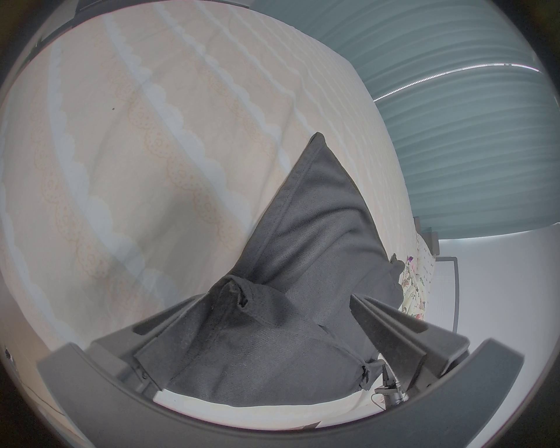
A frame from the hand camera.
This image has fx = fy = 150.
Depth estimate for the point at [157, 255], please. (in centimeters) Reply in plain English.
It's about 7.6 cm away.
The point at [350, 281] — depth? (in centimeters) Reply in plain English.
Depth: 20.6 cm.
Give me the depth of the point at [292, 216]. (in centimeters) Reply in plain English.
14.7 cm.
